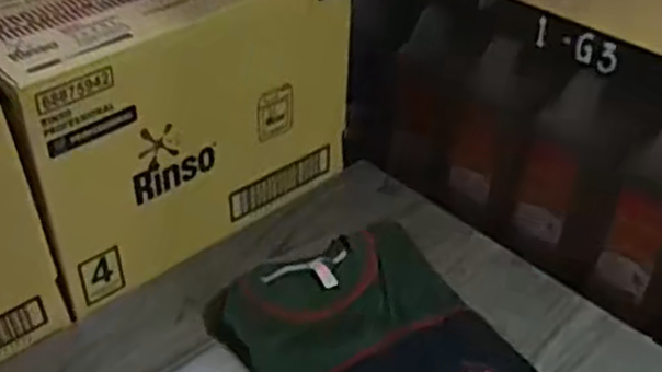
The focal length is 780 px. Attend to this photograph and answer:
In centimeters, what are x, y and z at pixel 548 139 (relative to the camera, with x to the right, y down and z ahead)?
(27.6, -5.8, 106.5)

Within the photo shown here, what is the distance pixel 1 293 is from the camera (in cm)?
71.6

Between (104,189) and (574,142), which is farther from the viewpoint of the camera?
(574,142)

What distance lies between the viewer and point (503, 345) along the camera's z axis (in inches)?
29.88

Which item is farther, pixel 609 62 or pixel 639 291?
pixel 639 291

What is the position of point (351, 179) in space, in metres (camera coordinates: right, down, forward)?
(0.023, -0.006, 0.983)

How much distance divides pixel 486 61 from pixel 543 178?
0.570 feet

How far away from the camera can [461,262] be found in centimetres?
88.6

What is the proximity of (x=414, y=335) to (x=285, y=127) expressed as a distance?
11.18 inches

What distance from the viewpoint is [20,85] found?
628 mm

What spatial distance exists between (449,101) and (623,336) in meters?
0.468

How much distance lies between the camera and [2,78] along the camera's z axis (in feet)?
2.097

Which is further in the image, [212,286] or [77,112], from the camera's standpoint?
[212,286]

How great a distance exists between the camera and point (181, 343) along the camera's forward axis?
2.575 feet

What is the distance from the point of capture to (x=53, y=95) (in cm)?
65.2

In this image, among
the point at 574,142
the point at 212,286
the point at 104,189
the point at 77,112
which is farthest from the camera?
the point at 574,142

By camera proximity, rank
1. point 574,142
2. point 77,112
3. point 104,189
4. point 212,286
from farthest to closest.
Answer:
1. point 574,142
2. point 212,286
3. point 104,189
4. point 77,112

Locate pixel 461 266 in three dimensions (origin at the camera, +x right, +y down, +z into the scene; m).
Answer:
(0.141, 0.090, 0.882)

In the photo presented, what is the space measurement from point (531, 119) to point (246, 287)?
0.468m

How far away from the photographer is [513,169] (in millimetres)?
1130

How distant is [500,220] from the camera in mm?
1194

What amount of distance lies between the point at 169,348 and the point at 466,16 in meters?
0.592

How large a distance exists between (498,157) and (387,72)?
0.689 feet
